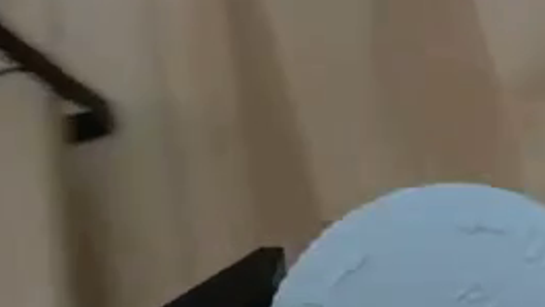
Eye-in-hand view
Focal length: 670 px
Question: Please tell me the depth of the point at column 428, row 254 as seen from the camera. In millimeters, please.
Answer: ~80 mm.

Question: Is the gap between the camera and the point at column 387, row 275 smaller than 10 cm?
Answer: Yes.

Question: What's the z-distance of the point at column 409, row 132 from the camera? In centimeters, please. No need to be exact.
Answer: ~23 cm.

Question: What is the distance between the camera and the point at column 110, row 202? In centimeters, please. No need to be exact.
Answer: ~25 cm.

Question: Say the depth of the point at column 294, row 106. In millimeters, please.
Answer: ~241 mm.

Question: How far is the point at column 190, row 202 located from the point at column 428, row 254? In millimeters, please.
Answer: ~166 mm.

